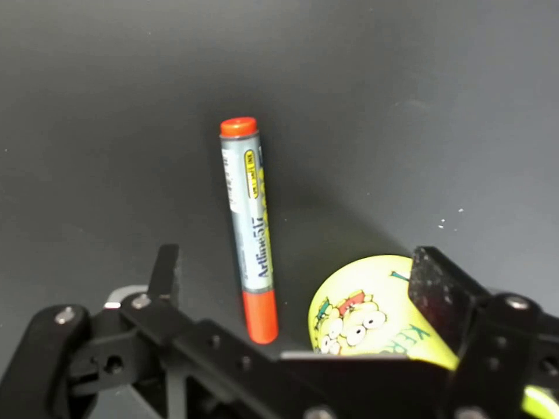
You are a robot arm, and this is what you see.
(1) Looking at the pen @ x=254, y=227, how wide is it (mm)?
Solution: roughly 18 mm
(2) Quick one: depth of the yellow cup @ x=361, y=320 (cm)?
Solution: roughly 20 cm
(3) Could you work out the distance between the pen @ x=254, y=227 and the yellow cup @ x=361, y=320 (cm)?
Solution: roughly 7 cm
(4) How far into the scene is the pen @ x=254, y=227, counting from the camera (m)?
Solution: roughly 0.22 m
